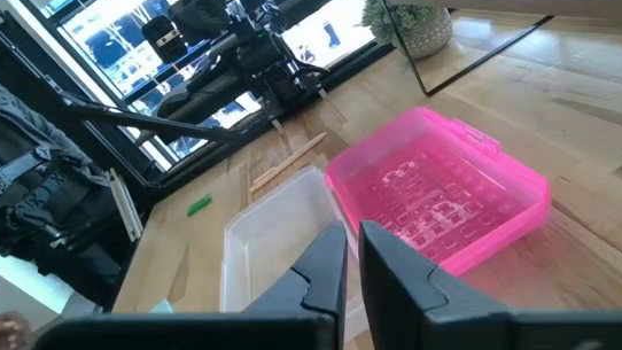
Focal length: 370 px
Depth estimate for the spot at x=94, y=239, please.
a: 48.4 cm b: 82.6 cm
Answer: b
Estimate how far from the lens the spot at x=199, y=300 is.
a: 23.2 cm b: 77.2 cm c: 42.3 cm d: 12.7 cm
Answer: c
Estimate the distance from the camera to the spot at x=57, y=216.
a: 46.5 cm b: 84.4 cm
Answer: b
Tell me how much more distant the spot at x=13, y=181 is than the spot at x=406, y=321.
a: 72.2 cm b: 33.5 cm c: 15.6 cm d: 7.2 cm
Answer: a
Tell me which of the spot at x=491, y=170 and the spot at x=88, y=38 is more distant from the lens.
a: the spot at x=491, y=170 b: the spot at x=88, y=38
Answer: b
